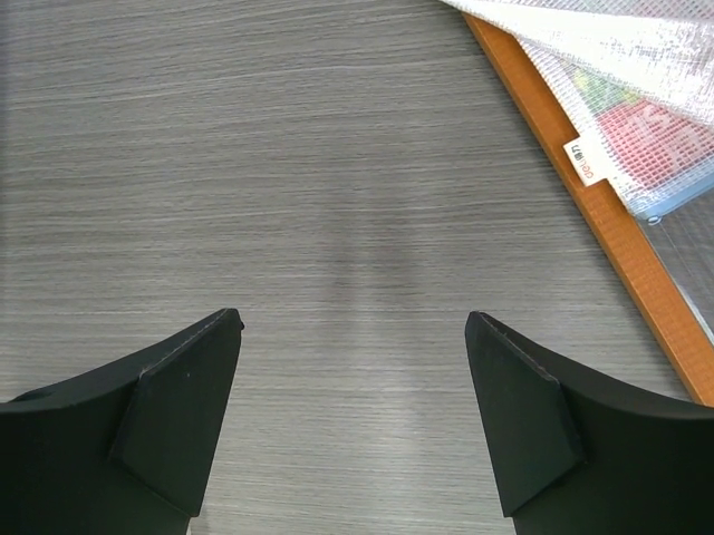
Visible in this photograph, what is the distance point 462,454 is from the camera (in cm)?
27.6

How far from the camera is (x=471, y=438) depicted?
275 mm

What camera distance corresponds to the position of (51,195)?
1.066ft

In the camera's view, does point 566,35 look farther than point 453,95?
No

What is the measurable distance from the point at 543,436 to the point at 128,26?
37.3 centimetres

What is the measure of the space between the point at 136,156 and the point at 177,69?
6.9 cm

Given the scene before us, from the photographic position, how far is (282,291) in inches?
11.65

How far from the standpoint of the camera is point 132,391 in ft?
0.27

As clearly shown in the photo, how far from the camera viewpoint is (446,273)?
0.28 meters

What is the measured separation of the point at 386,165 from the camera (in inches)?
11.26

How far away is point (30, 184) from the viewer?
12.91 inches

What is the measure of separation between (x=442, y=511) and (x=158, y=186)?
0.960ft

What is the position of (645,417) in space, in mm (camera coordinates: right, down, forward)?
(38, 20, 58)

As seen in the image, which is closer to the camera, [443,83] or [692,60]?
[692,60]

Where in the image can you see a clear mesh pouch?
[642, 100]

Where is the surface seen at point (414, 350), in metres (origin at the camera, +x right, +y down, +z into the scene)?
(0.036, 0.054, 0.282)

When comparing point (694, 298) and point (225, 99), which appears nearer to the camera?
point (694, 298)

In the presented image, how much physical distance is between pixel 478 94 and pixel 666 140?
0.356 ft
